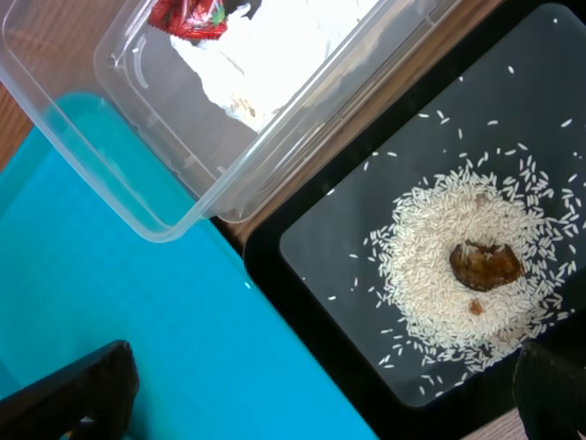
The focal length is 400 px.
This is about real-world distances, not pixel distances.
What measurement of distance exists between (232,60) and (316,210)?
0.394 ft

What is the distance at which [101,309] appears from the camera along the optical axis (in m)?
0.37

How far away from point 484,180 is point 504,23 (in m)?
0.10

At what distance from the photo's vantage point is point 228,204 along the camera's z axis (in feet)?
0.90

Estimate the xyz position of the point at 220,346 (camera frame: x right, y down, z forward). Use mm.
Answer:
(-59, 105, 334)

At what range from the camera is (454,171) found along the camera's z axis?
0.843 ft

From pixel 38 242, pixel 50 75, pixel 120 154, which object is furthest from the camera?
pixel 38 242

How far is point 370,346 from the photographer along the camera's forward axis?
0.959 feet

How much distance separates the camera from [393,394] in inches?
11.43

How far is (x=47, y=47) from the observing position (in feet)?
0.90

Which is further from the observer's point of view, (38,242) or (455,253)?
(38,242)

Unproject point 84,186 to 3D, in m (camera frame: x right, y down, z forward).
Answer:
(-0.181, -0.030, 0.360)

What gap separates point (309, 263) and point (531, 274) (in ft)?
0.50

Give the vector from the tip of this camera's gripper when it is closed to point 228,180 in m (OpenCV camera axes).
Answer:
(-0.039, -0.054, 0.105)

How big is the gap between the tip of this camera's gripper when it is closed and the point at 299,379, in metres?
0.24

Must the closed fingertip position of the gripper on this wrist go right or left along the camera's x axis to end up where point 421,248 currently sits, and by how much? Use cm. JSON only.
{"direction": "right", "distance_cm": 8.2}

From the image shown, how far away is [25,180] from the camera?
379 millimetres

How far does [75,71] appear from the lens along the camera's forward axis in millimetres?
316

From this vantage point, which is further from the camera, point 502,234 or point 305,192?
point 305,192

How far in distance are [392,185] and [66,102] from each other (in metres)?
0.27

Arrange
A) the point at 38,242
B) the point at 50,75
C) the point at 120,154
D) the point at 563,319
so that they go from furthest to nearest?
the point at 38,242, the point at 120,154, the point at 50,75, the point at 563,319

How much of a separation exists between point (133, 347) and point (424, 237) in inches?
10.70

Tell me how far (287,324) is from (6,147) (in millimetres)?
312

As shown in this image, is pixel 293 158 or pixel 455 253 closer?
pixel 455 253

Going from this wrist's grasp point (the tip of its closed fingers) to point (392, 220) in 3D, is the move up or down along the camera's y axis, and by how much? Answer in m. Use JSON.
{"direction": "up", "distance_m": 0.034}

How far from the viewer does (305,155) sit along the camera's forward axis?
11.40 inches

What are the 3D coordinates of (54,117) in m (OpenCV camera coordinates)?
(-0.141, -0.061, 0.245)
